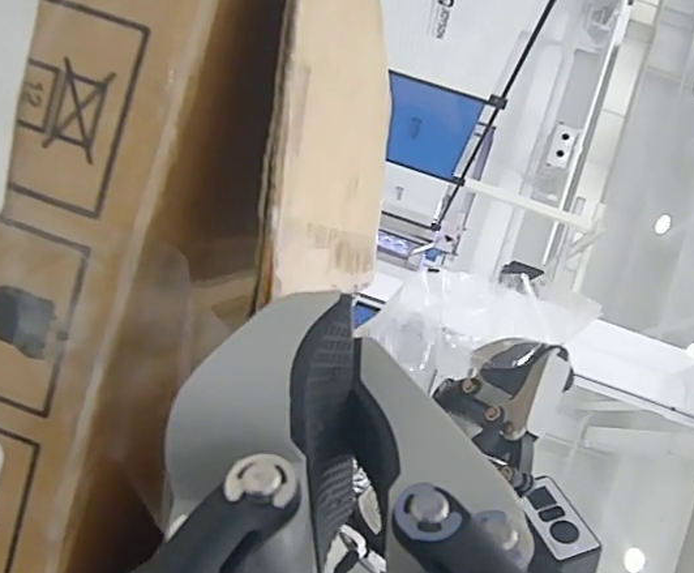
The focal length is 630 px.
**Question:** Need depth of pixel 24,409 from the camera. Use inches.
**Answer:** around 4.4 in

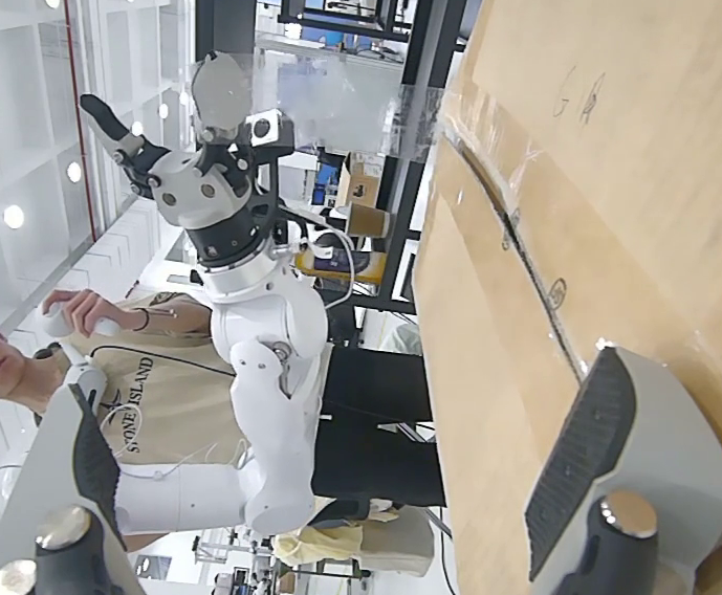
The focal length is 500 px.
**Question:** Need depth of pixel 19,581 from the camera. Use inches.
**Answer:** around 2.7 in

